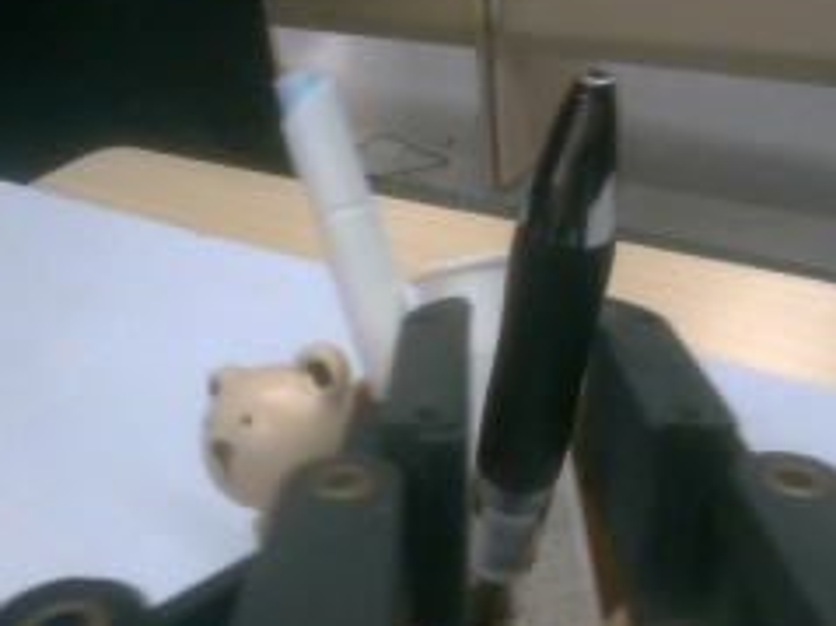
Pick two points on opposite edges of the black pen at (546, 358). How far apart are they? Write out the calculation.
Actual span ≈ 1.0 cm
Endpoints: (498, 349), (587, 366)
Span in pixels = √((587 − 498)² + (366 − 349)²) = 91 px
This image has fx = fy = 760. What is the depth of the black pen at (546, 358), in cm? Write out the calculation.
Distance = focal length × actual span ÷ span in pixels = 760 × 1.0 ÷ 91 = 8.4 cm
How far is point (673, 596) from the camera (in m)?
0.078
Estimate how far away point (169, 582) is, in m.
0.219
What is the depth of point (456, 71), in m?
2.408
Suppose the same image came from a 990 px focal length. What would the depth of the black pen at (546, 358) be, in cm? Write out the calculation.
Distance = focal length × actual span ÷ span in pixels = 990 × 1.0 ÷ 91 = 10.9 cm
